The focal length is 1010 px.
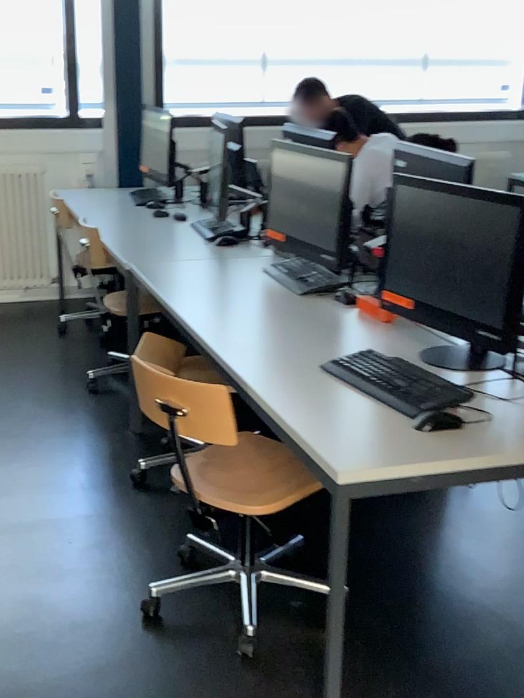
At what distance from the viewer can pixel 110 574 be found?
3056 mm

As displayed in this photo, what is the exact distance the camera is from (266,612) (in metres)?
2.87

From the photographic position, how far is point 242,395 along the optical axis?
251 centimetres

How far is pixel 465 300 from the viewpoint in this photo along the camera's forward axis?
8.98 ft

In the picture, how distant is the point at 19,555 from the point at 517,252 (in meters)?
1.77

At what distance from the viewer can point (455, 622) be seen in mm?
2864

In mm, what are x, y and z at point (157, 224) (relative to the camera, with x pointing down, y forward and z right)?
(-564, 4628, -477)

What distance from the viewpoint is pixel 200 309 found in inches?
130

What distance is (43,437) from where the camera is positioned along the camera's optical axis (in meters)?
4.11

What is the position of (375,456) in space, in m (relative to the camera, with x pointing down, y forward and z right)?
(0.23, 2.12, 0.24)

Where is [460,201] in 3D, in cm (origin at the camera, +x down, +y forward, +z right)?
(-39, 274, 52)

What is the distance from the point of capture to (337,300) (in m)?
3.53

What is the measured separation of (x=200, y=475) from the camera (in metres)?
2.70
